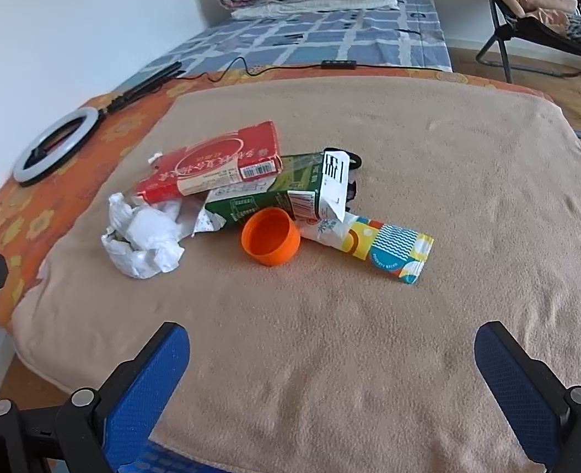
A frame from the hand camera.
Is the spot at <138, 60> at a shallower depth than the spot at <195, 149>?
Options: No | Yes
No

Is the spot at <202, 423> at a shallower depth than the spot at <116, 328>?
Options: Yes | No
Yes

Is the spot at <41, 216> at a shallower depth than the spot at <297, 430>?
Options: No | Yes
No

